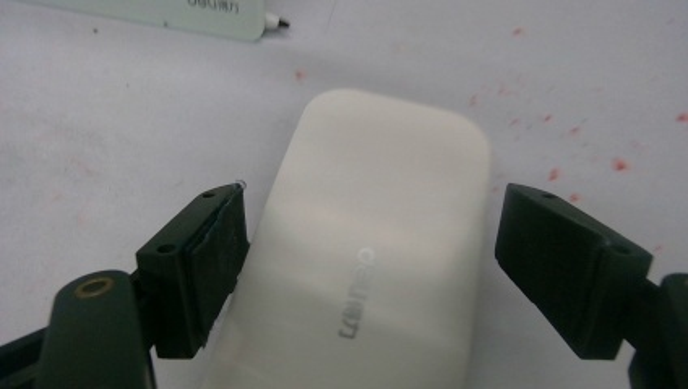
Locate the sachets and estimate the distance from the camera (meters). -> I can't tell, because I don't see any sachets.
What's the z-distance of the white eraser at (x=374, y=250) from the camera? Round it. -> approx. 0.09 meters
